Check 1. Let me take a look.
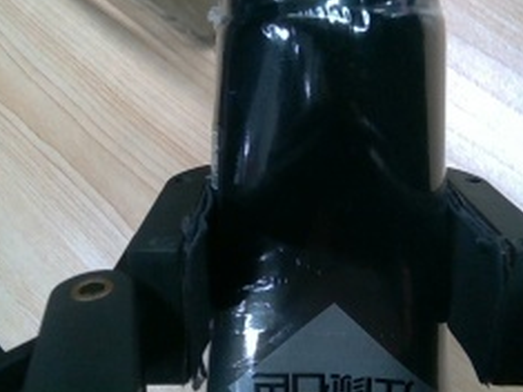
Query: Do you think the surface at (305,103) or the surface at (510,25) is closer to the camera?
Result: The surface at (305,103).
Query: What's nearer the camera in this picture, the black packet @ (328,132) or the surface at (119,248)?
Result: The black packet @ (328,132).
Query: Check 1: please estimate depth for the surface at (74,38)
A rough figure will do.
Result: 23 cm.
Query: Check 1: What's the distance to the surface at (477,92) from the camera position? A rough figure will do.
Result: 17 cm.
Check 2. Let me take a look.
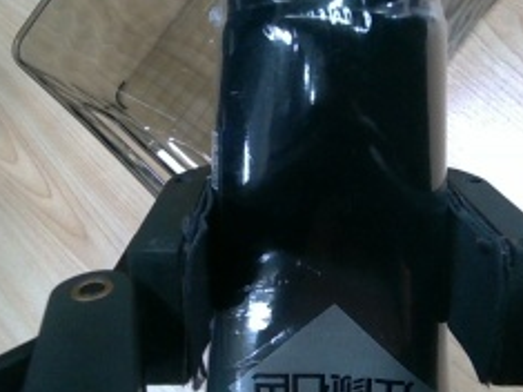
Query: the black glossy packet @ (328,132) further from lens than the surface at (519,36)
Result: No.
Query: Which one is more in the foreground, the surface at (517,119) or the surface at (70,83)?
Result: The surface at (517,119).
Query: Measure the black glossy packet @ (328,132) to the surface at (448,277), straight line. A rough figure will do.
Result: 3 cm.
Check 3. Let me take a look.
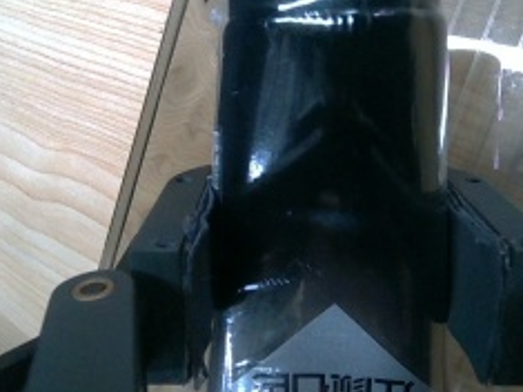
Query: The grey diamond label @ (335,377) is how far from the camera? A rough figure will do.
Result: 8 cm.
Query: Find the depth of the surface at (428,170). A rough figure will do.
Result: 8 cm.
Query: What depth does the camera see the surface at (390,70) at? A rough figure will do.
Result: 8 cm.
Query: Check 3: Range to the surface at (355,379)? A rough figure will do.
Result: 8 cm.
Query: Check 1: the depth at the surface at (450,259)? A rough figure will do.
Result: 8 cm.
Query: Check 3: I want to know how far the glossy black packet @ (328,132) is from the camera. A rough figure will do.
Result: 8 cm.
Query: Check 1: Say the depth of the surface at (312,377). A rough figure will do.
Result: 8 cm.
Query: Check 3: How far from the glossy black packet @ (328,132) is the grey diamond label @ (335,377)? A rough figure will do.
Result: 4 cm.
